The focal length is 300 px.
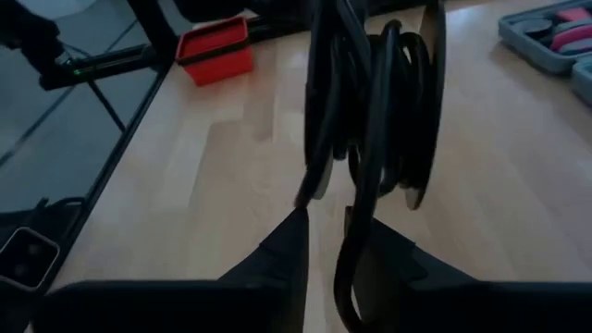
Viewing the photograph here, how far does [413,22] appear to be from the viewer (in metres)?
0.474

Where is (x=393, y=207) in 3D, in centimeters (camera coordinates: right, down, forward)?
(8.0, 3.4, 25.2)

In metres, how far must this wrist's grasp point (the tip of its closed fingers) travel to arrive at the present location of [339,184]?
0.175

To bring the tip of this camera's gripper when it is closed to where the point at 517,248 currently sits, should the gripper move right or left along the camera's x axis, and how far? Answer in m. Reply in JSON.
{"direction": "right", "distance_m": 0.143}

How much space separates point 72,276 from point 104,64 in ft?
1.573

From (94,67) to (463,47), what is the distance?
0.663 metres

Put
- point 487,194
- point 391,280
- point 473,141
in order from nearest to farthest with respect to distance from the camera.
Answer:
point 391,280, point 487,194, point 473,141

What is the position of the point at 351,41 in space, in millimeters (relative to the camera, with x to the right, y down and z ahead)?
(15, -37, 87)

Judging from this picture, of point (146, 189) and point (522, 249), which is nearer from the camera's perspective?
point (522, 249)

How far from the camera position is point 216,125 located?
1.284 feet

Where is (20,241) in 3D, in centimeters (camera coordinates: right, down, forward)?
(-23.5, 6.3, 25.2)

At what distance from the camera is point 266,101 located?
1.336ft

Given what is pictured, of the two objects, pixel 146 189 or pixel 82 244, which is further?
pixel 146 189

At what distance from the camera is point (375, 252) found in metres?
0.075

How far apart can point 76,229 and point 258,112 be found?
0.241 m

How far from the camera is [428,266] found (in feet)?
0.208

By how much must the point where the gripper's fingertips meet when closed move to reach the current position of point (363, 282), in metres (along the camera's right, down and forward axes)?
(0.008, 0.014, -0.025)

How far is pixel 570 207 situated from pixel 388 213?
0.427 ft

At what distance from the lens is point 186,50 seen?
494 mm

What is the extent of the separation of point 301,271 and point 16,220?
310 millimetres

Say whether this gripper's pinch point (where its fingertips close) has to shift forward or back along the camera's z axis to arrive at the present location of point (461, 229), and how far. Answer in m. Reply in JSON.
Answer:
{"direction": "forward", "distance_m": 0.117}

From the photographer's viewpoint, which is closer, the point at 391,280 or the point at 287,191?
the point at 391,280

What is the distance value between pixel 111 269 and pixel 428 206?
283mm

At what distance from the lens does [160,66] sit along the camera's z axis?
1.854 feet

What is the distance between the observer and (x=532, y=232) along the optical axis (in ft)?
0.702

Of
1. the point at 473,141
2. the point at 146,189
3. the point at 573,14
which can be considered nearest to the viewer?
the point at 473,141

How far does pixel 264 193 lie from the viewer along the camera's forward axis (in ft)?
0.961
